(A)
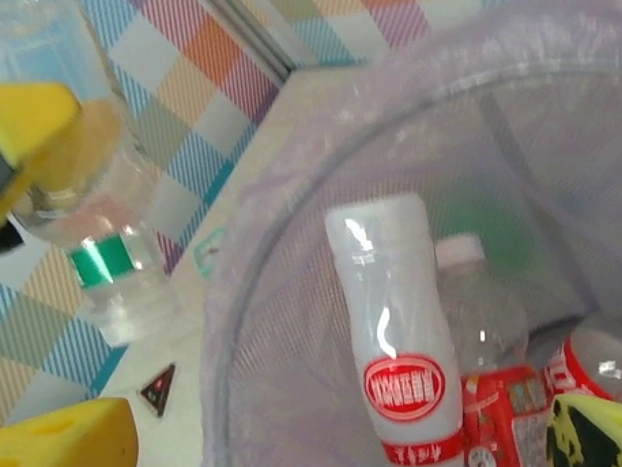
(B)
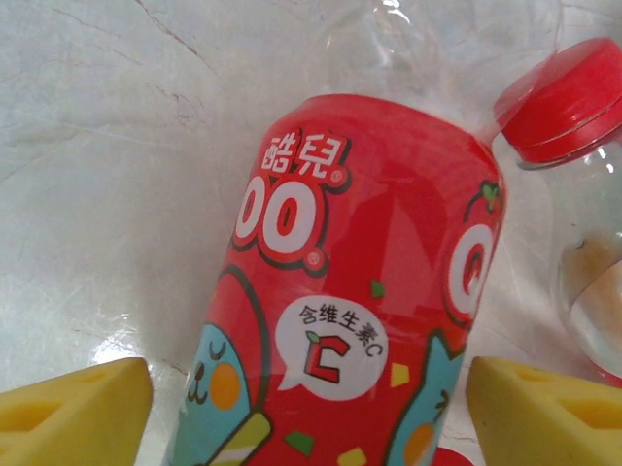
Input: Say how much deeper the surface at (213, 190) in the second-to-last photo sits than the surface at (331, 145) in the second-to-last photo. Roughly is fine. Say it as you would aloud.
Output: Sixty-six centimetres.
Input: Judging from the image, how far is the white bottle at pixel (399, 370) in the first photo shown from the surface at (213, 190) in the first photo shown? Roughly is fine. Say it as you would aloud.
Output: Seventy-two centimetres.
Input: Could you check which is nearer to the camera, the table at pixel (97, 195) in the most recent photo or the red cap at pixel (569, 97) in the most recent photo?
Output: The red cap.
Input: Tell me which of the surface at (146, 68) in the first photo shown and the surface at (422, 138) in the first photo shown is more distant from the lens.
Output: The surface at (146, 68) in the first photo shown.
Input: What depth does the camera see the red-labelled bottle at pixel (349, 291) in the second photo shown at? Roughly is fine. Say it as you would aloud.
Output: Seven centimetres.
